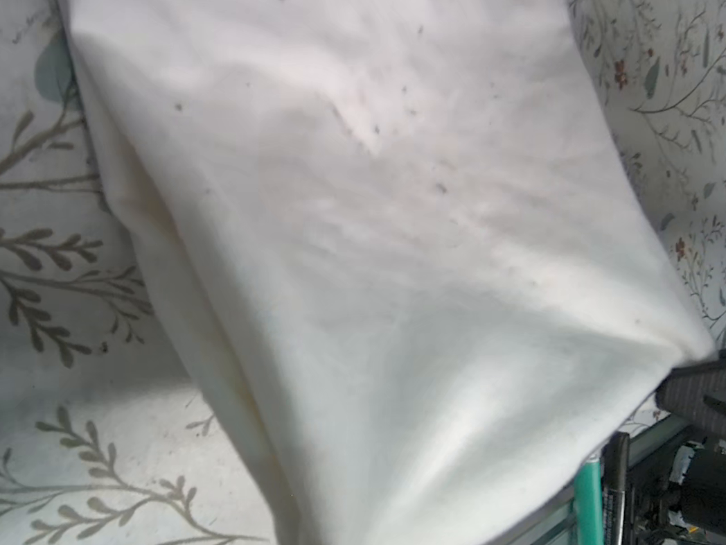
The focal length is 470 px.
Is the distance from the camera to pixel (551, 211) smaller than the distance from the camera to the green pen near (590, 537)? Return a boolean.
Answer:
true
Given 320 millimeters, is pixel (82, 244) nearer the camera than that? Return a boolean.
Answer:
true
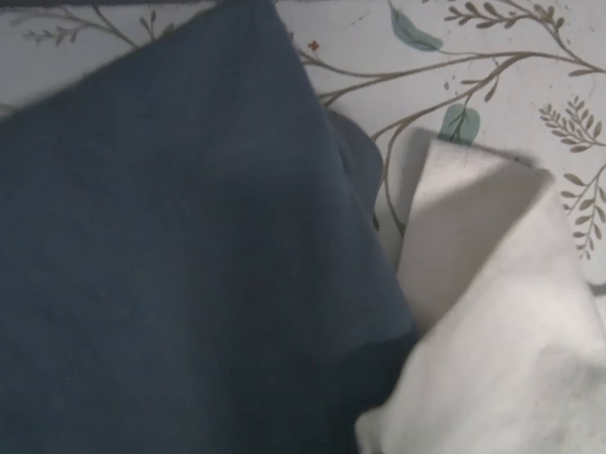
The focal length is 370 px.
Is the distance from the camera to the slate-grey t-shirt near (94, 307) smaller than the distance from the camera to pixel (468, 85)? Return a boolean.
Answer:
true
Given 240 millimeters, is pixel (592, 205) nearer the camera than that? Return a boolean.
Answer:
true
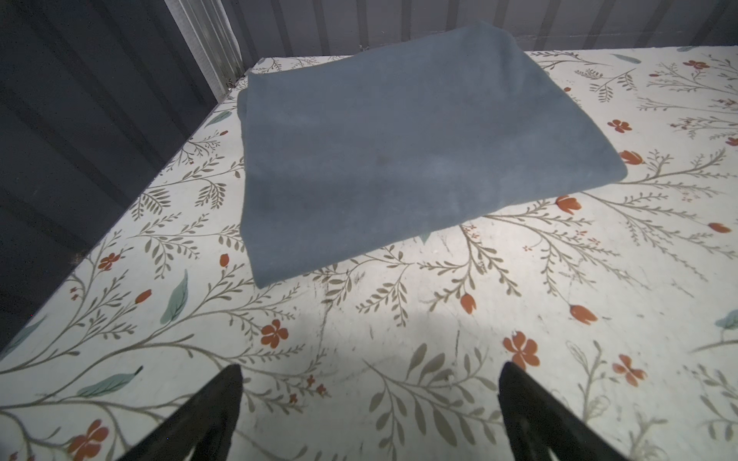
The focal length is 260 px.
Is the distance from the camera to the grey shirt near (399, 151) smaller than the distance from the camera to the desk near (439, 299)? Return a boolean.
Answer:
false
Given 110 millimeters, is pixel (491, 135) nearer the camera than that? Return a boolean.
Answer:
false
